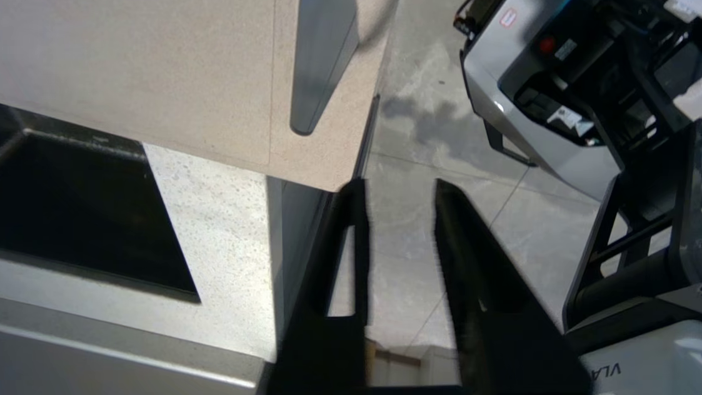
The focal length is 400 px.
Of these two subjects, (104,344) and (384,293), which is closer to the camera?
(104,344)

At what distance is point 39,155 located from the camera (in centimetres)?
68.3

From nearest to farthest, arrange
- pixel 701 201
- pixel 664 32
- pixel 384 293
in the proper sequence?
pixel 701 201 → pixel 664 32 → pixel 384 293

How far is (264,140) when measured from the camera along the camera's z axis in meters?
0.276

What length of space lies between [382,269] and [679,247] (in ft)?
5.320

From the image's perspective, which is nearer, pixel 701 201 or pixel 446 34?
pixel 701 201

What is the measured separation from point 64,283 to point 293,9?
0.605 metres

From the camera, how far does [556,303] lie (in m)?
1.873

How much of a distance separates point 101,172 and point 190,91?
523 mm

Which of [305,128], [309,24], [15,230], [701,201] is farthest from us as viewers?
[15,230]

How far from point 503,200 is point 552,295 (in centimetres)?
69.8

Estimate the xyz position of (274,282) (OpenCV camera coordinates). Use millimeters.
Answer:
(-90, 100, 475)

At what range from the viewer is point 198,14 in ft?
0.711

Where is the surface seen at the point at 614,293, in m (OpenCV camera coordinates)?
(0.297, 0.108, 0.439)

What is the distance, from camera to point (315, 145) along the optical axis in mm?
269

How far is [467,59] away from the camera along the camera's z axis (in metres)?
0.828

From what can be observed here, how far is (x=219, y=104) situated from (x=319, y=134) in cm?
6.6

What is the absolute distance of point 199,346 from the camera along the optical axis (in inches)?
27.52

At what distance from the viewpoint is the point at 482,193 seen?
1.449 meters

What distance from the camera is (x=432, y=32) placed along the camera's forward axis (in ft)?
3.446

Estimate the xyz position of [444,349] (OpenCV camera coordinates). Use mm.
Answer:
(594, 964, 2516)

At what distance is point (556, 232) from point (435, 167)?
563 millimetres

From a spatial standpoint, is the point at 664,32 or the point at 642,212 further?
the point at 664,32
